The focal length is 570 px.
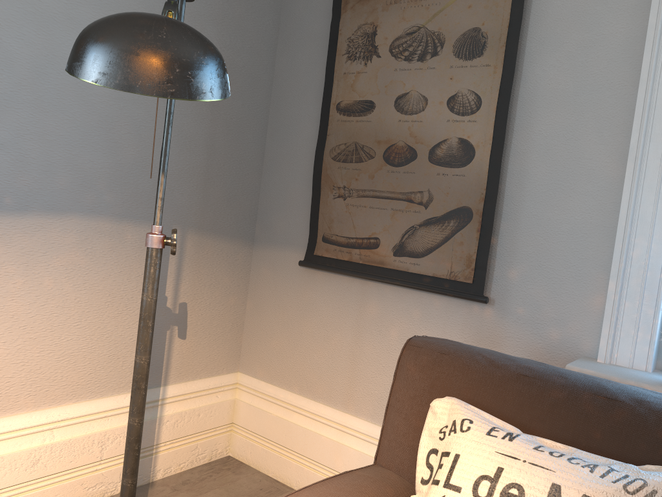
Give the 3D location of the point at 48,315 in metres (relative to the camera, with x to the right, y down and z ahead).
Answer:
(-0.90, 0.22, 1.83)

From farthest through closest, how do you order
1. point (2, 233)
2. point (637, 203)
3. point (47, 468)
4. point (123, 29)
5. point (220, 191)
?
1. point (220, 191)
2. point (47, 468)
3. point (2, 233)
4. point (637, 203)
5. point (123, 29)

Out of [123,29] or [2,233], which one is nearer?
[123,29]

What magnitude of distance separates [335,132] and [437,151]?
1.46 ft

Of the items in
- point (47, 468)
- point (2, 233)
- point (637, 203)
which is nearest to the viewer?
point (637, 203)

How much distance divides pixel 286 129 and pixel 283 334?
861 millimetres

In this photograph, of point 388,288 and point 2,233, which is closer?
point 2,233

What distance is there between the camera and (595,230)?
5.46 ft

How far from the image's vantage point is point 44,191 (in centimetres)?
176

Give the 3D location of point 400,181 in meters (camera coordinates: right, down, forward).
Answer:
(0.24, -0.22, 2.02)

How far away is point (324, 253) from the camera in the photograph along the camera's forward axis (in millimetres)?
2227

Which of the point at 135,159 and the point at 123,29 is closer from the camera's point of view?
the point at 123,29

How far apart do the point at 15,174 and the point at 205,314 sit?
36.0 inches

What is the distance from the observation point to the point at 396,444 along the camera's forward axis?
1.31m

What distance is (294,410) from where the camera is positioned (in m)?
2.30

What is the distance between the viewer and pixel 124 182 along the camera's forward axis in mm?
1972

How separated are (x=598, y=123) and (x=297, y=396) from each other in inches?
58.1

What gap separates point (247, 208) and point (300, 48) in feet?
2.29

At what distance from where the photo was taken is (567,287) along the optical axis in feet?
5.60

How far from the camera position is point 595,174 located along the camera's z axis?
5.48 ft

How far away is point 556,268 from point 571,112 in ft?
1.54

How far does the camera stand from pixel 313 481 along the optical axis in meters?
2.21

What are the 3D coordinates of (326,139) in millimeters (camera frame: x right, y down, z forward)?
(-16, -409, 2227)
